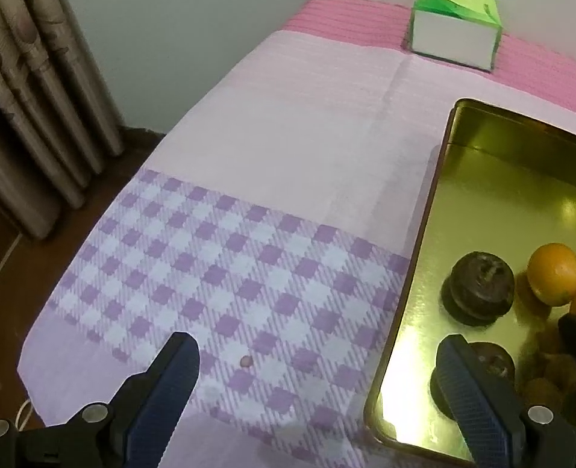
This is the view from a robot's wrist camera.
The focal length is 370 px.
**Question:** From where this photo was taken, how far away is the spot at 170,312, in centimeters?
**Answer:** 21.8 cm.

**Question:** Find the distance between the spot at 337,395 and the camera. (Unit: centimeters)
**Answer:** 18.1 cm.

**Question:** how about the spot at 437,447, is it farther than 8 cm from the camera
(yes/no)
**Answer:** Yes.

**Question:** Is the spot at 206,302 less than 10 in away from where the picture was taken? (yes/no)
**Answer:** Yes.

